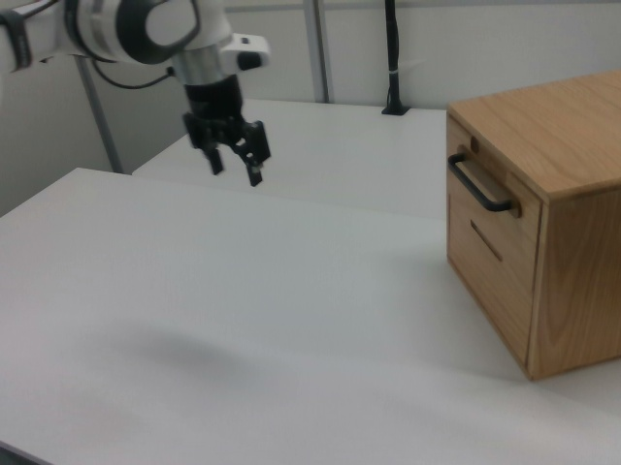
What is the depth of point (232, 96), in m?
0.81
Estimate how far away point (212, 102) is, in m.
0.80
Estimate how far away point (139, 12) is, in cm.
64.5
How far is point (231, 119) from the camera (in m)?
0.82
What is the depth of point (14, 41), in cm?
65.4
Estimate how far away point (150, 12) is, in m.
0.65
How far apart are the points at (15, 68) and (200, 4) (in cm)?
22.6
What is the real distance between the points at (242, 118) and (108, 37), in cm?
22.2
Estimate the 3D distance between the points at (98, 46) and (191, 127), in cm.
21.9
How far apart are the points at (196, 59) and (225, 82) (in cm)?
5.7
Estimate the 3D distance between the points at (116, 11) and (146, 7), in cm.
3.1
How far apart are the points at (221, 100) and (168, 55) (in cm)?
11.5
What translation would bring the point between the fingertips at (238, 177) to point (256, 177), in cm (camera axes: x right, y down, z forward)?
3.2, 0.4, -4.1
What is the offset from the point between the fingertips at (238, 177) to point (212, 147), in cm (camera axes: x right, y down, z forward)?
-4.0, -4.6, -0.6
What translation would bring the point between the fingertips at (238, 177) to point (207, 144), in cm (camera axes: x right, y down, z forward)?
-4.2, -4.6, -3.3
